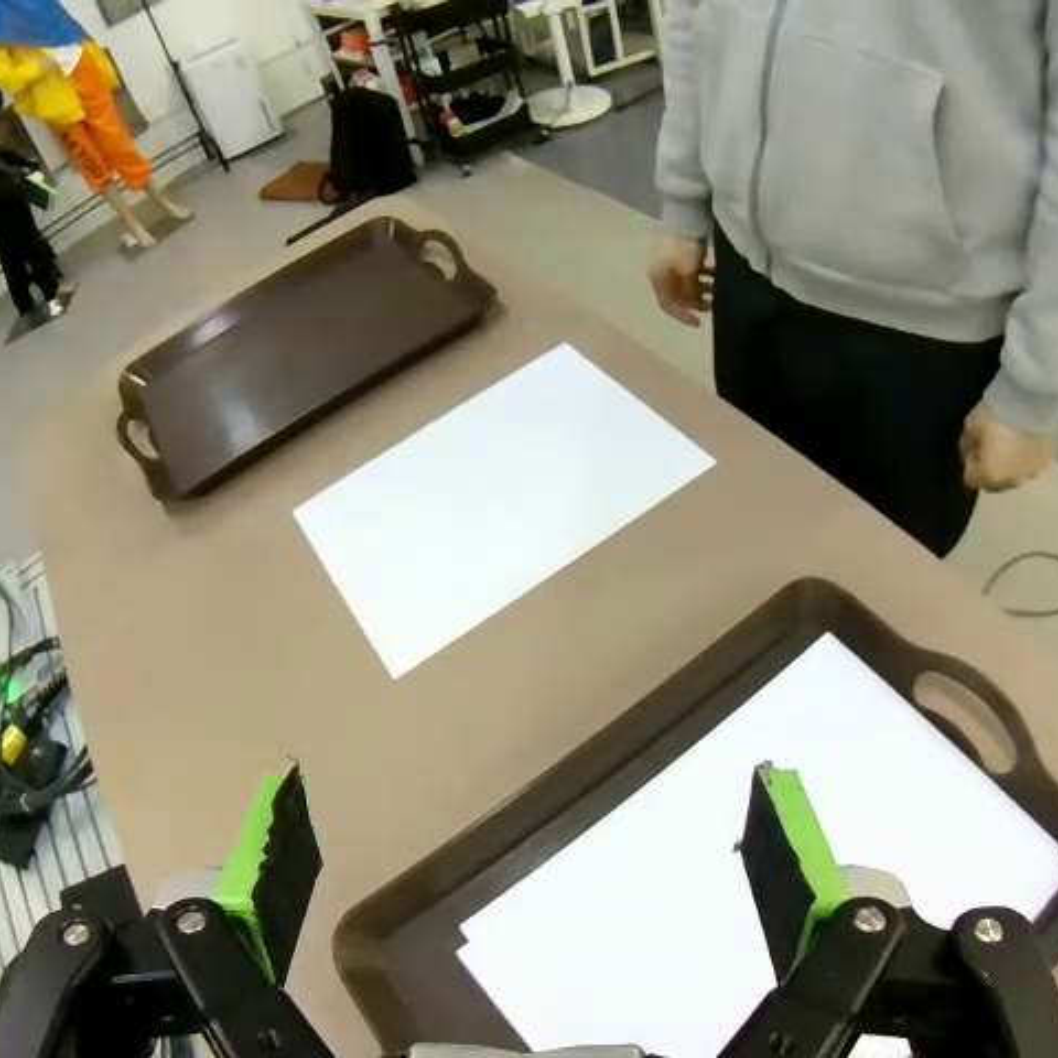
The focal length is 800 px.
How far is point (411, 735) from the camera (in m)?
0.524
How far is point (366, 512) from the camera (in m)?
0.655
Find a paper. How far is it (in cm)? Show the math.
Pixel: (437, 534)
Endpoints: (342, 596), (638, 401)
Apparent size = sqrt((638 - 342)^2 + (596 - 401)^2) = 354 px
True size: about 29.2 cm
Distance = focal length * true size / apparent size = 800 * 29.2 / 354 = 66.0 cm
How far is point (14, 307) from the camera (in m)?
3.336
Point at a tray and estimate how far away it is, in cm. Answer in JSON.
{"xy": [358, 309], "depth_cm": 83.5}
